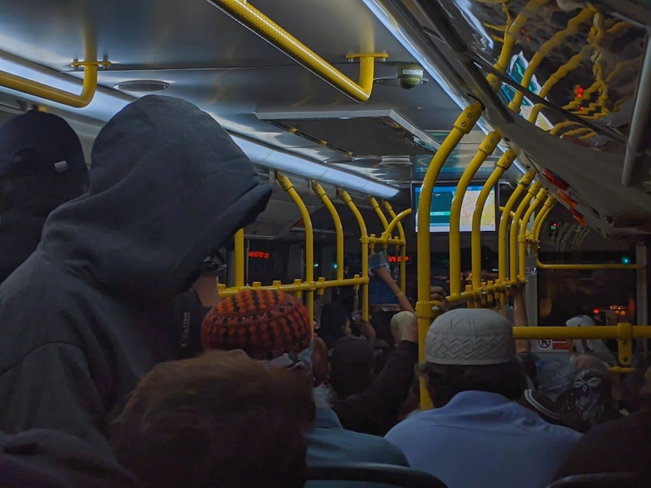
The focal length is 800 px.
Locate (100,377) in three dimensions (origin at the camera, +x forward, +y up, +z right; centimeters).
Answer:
(124, -21, -35)

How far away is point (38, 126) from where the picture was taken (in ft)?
5.36

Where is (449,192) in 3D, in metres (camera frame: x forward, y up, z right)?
(6.99, 0.45, 1.09)

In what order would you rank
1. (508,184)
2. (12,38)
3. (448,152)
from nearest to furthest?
(448,152), (12,38), (508,184)

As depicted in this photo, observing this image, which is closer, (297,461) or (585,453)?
(297,461)

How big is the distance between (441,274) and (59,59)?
7.88 metres

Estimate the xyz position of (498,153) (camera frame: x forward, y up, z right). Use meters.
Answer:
(6.85, 0.77, 1.48)

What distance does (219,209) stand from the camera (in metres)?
1.38

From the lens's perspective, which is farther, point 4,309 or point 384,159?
point 384,159

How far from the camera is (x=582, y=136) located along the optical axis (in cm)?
223

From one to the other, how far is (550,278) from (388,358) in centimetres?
761

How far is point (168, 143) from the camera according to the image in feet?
4.52

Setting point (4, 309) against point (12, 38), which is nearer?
point (4, 309)

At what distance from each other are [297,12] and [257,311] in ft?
5.47

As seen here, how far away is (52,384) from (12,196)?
570mm

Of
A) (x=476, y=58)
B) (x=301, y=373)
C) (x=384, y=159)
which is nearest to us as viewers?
(x=301, y=373)

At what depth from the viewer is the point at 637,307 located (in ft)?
29.0

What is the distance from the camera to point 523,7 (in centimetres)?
135

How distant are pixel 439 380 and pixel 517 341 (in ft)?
10.6

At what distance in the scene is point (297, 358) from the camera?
147 cm

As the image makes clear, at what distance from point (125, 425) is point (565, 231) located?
9615 millimetres

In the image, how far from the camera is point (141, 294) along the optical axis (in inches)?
51.3

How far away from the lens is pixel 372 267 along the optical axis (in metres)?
6.61
